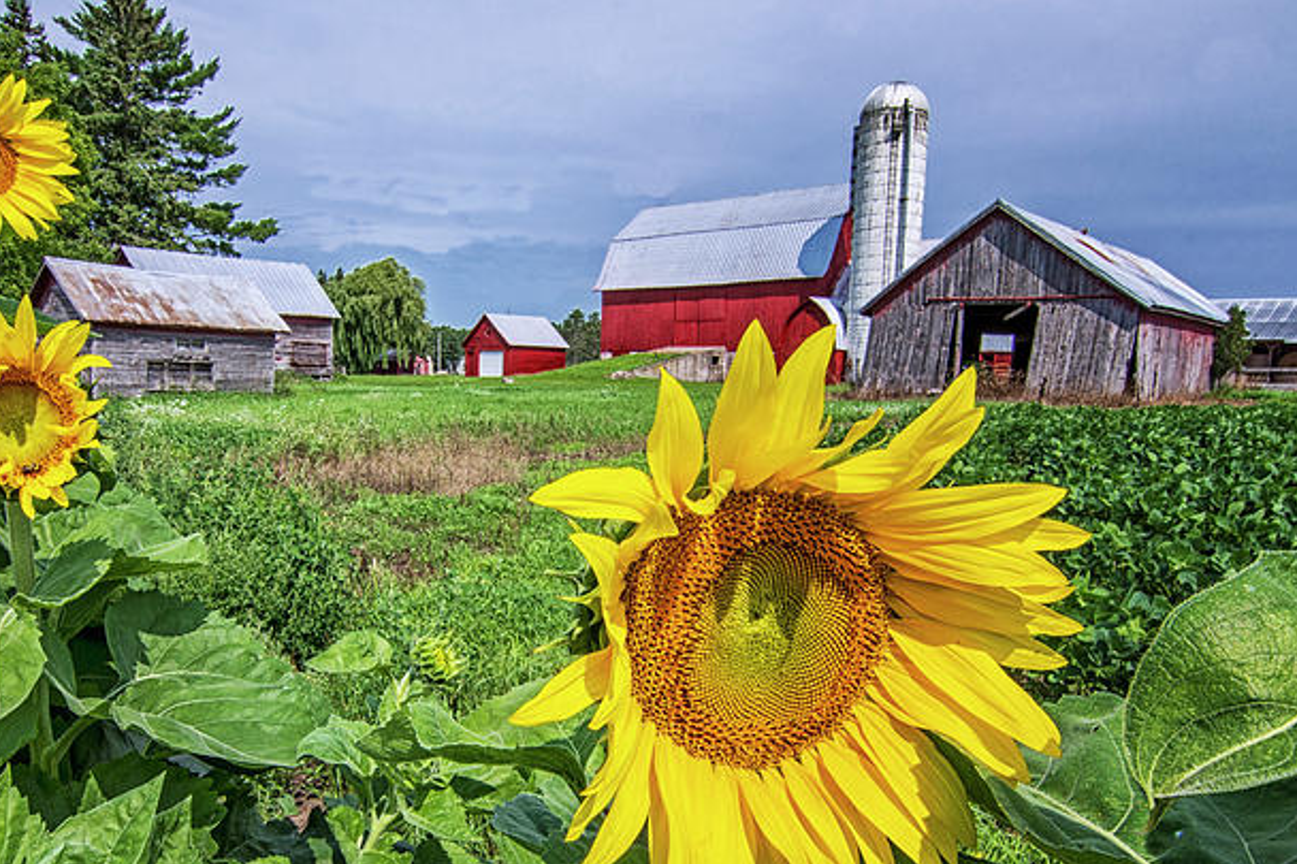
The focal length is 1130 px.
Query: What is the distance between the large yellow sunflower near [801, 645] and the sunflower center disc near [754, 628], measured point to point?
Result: 2.1 cm
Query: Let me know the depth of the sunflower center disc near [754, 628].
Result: 46.3 cm
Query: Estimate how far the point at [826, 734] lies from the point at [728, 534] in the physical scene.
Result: 9.3 cm
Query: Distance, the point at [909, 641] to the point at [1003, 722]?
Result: 4.7 cm
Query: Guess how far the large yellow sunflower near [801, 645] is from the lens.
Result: 46.6 cm
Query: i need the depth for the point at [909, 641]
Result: 46.7 cm
